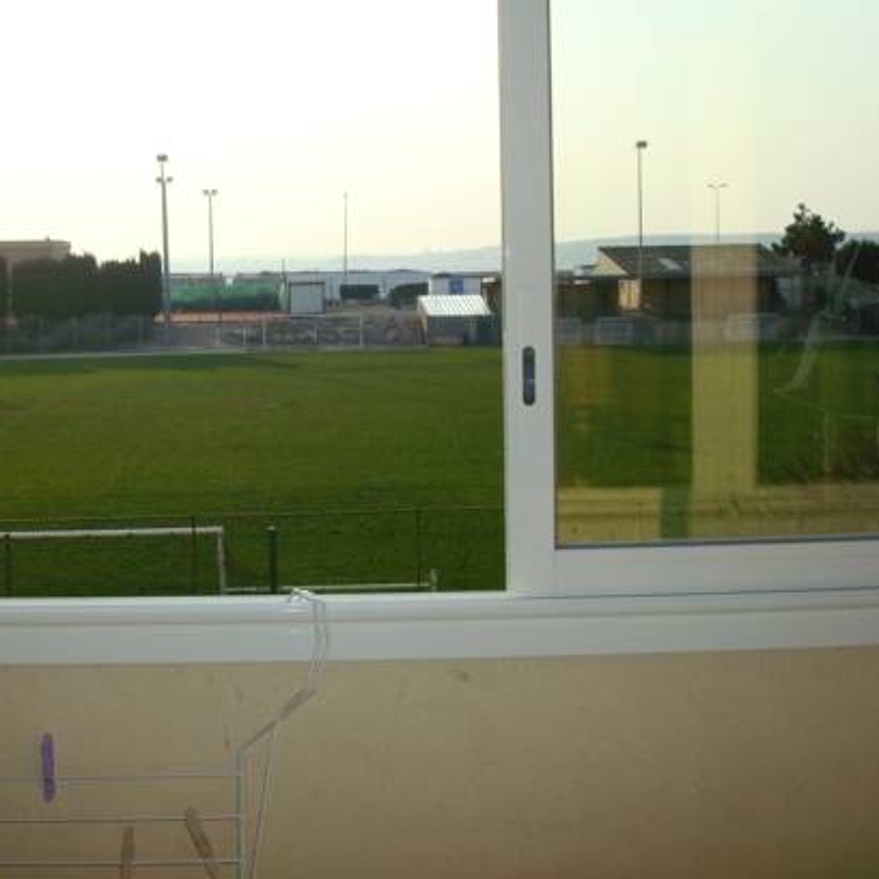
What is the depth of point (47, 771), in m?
1.571
